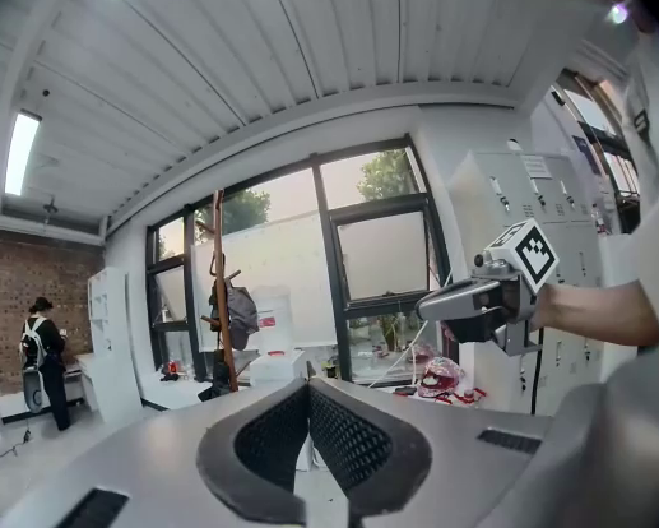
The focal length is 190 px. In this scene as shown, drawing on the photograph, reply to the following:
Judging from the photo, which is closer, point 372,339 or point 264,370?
point 264,370

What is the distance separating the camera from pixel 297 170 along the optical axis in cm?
187.0

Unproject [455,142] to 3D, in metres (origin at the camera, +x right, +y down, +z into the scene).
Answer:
(1.041, -1.008, 1.332)

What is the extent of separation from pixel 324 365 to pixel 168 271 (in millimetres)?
2302

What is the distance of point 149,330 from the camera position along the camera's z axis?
73.79 inches

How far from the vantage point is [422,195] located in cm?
158.1

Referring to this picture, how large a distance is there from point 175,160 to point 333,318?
240.9 centimetres

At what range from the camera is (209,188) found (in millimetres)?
1922

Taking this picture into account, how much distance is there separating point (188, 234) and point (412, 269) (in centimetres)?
250.5

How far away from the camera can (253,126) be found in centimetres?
155.1

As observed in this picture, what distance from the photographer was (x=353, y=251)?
1711mm

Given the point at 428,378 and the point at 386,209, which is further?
the point at 386,209

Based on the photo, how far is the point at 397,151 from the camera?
177.1 cm

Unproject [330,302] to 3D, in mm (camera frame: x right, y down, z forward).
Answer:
(14, 337, 1644)

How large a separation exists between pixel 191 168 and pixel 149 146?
52.2cm

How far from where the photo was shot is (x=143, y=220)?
1999 millimetres

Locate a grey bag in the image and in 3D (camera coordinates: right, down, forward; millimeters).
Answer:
[238, 310], at (-346, 175, 670)

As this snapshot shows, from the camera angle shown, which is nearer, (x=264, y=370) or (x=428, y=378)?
(x=264, y=370)
